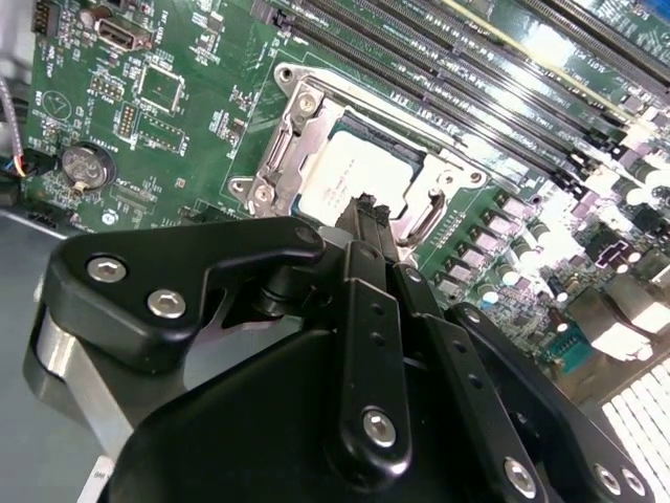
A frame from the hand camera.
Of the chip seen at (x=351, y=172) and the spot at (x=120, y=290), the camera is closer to the spot at (x=120, y=290).
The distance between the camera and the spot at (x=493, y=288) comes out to 21.4 cm.
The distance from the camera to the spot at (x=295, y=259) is 10.5 cm.
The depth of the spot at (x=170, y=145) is 18.7 cm.
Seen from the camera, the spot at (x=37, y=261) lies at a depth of 19.1 cm.
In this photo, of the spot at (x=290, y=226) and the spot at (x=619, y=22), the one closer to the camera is the spot at (x=290, y=226).
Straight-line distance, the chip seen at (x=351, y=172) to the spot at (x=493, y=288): 9.9 cm.
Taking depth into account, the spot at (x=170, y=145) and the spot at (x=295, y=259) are 11.5 cm apart.
